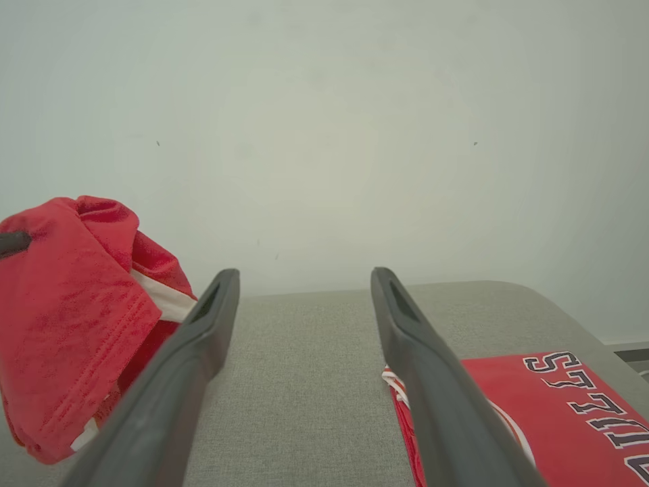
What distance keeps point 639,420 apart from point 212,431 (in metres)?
0.374

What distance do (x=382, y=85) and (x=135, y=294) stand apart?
502 millimetres

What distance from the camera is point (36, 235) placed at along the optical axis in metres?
0.195

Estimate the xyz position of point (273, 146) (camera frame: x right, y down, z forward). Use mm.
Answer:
(-90, -171, 581)

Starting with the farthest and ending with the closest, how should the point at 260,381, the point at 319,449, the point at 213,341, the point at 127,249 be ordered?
the point at 260,381, the point at 319,449, the point at 127,249, the point at 213,341

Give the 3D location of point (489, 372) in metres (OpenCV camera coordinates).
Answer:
(0.162, 0.127, 0.327)

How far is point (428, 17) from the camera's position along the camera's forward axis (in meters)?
0.519

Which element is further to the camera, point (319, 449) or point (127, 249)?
point (319, 449)

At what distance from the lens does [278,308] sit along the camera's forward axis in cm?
48.6

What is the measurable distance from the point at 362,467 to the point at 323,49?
561 millimetres

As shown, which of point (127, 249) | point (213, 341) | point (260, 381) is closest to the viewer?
point (213, 341)

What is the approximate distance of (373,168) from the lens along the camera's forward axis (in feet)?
1.965

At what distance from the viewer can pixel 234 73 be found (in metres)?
0.538

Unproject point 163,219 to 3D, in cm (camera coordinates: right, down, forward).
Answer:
(-31.1, -4.6, 62.8)

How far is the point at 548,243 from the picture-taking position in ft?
2.159

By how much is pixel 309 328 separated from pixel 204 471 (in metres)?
0.199

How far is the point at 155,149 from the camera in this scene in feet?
1.898

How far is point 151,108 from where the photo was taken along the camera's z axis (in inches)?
21.82

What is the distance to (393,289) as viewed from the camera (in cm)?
10.0

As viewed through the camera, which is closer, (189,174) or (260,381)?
(260,381)

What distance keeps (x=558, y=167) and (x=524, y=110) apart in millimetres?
126

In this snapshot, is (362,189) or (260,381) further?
(362,189)

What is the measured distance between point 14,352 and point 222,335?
6.77 inches
